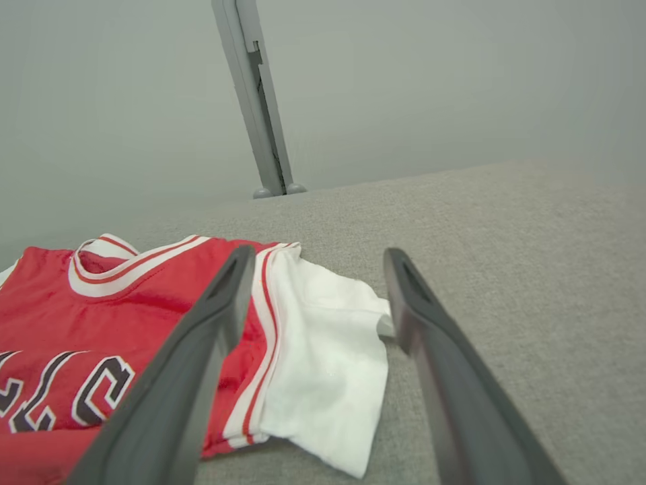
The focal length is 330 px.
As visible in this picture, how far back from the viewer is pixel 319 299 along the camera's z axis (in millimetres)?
206

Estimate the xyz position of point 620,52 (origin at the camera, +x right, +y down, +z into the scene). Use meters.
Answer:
(0.500, -0.318, 0.523)

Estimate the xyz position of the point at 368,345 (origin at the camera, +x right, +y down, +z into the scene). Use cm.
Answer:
(2.4, 5.5, 17.5)

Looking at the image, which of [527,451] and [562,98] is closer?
[527,451]

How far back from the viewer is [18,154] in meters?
0.638

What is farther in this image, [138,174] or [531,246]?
[138,174]

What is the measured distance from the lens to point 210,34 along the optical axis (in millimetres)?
531

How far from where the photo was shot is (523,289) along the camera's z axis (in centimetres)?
20.4

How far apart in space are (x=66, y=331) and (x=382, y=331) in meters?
0.210

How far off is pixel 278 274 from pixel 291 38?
1.595 feet

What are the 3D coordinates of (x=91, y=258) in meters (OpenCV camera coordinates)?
(-0.191, 0.013, 0.269)

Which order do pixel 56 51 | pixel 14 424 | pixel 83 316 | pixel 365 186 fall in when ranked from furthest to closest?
pixel 56 51 → pixel 365 186 → pixel 83 316 → pixel 14 424

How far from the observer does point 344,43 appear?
0.538 metres

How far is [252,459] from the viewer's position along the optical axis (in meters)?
0.148

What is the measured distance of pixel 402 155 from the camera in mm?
644

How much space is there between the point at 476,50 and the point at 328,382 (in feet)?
1.958

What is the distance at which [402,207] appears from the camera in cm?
30.9

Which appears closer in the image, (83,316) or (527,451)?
(527,451)

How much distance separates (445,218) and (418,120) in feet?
1.280

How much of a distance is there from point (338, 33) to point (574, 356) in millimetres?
552

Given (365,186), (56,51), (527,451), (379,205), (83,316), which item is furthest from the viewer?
(56,51)

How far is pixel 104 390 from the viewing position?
167 millimetres

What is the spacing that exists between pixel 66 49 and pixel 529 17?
2.516ft
